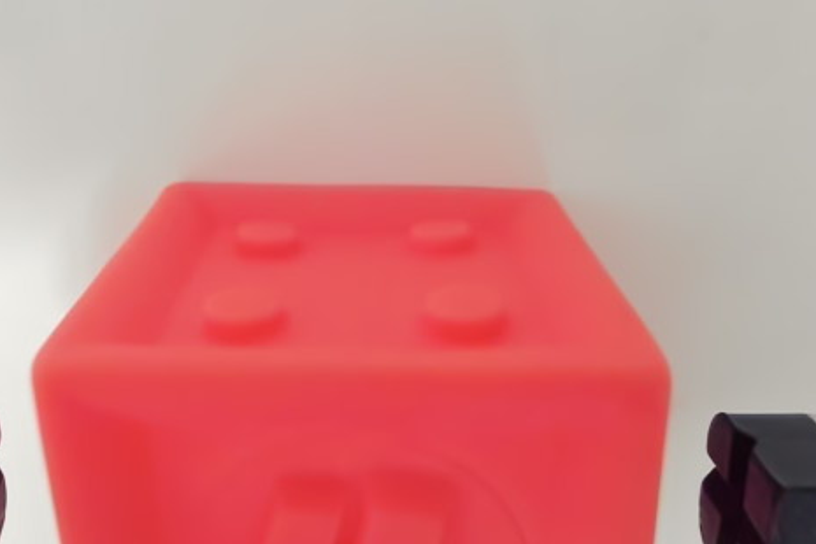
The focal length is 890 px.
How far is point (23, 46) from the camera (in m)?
0.119
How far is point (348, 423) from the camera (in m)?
0.079
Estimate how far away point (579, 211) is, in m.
0.125
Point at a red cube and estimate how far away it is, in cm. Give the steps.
Pixel: (329, 400)
Edge pixels: (37, 400), (667, 400)
Span in the image = 667 - 37 = 630 px
Physical span ≈ 5.3 cm
Distance = focal length * physical span / span in the image = 890 * 5.3 / 630 = 7.5 cm
